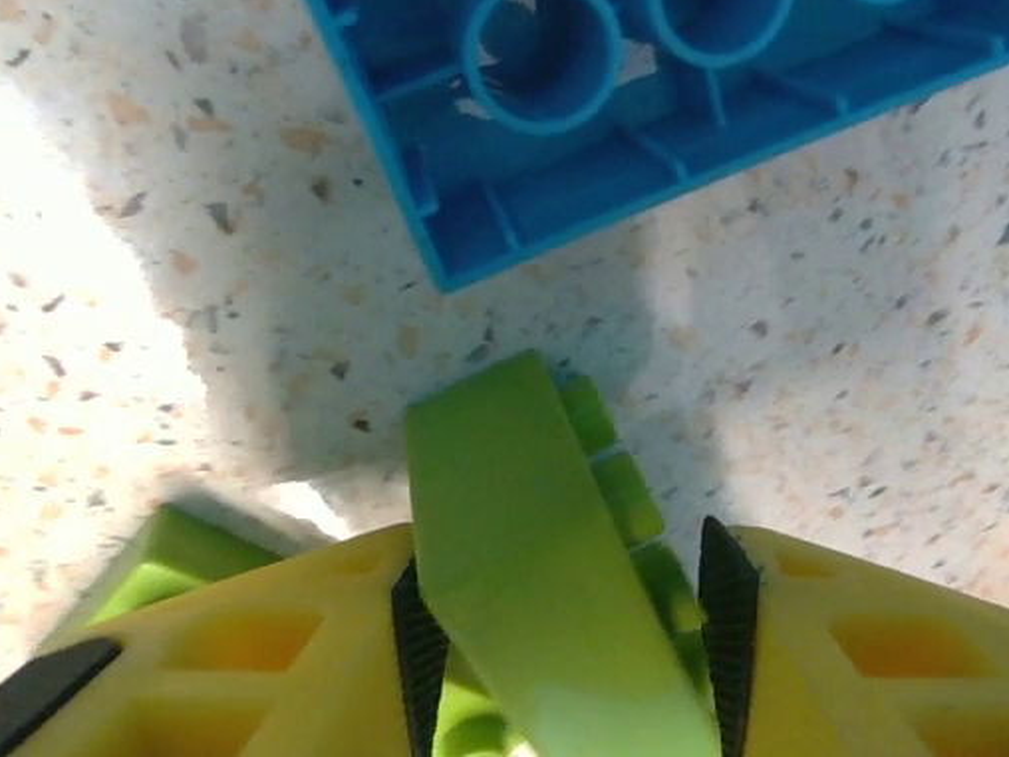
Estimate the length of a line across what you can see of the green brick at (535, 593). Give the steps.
Real size ≈ 1.9 cm
Opposite edges: (448, 634), (628, 550)
Size in the image = sqrt((628 - 448)^2 + (634 - 550)^2) = 199 px
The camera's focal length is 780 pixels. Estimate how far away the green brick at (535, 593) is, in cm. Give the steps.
Distance = focal length * real size / size in the image = 780 * 1.9 / 199 = 7.4 cm
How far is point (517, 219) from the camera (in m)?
0.072
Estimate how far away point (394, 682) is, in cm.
7.3
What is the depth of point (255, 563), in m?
0.098
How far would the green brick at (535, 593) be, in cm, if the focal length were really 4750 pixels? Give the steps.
Distance = focal length * real size / size in the image = 4750 * 1.9 / 199 = 45.4 cm
